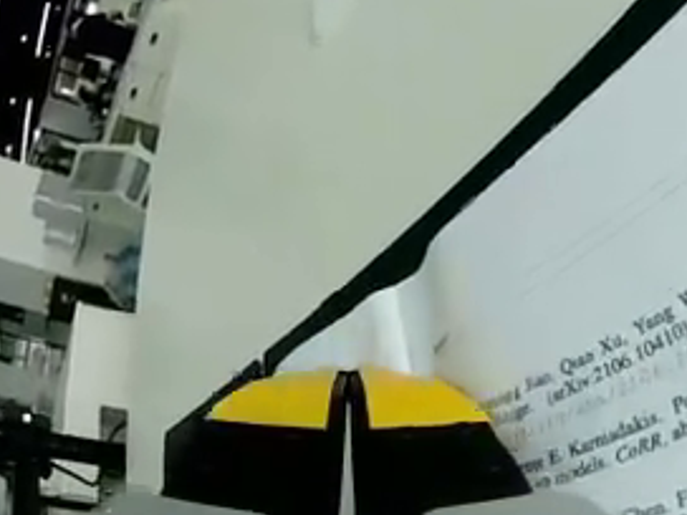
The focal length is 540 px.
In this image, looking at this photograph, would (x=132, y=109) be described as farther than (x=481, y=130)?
Yes

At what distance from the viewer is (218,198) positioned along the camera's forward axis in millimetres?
348

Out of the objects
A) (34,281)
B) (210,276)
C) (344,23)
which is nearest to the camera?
(344,23)

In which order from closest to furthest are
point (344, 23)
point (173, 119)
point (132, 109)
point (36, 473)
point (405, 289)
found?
point (405, 289) → point (344, 23) → point (36, 473) → point (173, 119) → point (132, 109)

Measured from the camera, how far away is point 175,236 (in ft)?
1.496

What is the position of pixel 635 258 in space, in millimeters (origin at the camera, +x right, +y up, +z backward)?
(45, -2, -75)

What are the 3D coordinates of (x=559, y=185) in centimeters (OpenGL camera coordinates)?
(3.9, 1.2, -9.0)

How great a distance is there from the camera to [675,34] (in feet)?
0.234

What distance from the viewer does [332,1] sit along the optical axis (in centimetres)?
23.9

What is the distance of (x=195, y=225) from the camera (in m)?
0.392

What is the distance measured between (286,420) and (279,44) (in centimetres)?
26.3

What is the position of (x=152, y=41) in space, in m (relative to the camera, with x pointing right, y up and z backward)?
(-0.886, 0.962, -2.192)

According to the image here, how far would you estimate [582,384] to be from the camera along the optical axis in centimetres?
7.9

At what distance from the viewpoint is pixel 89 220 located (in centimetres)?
335.4

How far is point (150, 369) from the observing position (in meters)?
0.450

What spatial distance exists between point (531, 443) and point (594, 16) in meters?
0.088

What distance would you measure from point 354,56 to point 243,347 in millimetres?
144

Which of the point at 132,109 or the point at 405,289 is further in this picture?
the point at 132,109

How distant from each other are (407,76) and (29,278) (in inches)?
174.83

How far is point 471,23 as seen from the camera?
14.1 cm

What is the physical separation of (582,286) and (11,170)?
4.858 meters

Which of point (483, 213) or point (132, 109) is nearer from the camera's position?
point (483, 213)

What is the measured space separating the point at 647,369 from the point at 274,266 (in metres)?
0.186
